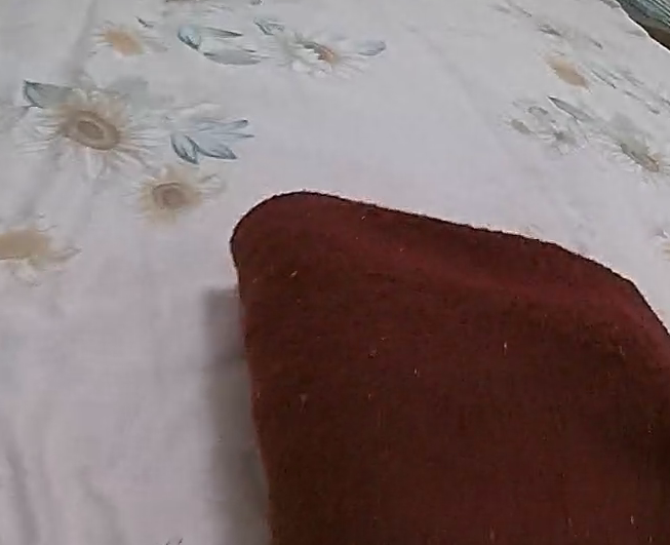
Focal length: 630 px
Q1. Which one is deeper in the image, pixel column 229, row 390 or pixel column 600, row 405? Reply in plain English.
A1. Looks like pixel column 229, row 390.

Q2. Is it pixel column 10, row 173 or pixel column 158, row 475 that's closer to the camera? Reply in plain English.
A2. Looks like pixel column 158, row 475.

Q3. Pixel column 480, row 88 is further than pixel column 62, row 531 by how much? Reply in plain English.
A3. Around 42.9 cm, I think.

Q4. Let me know the depth of pixel column 26, row 153. Reply in plain English.
A4. Approximately 46.0 cm.

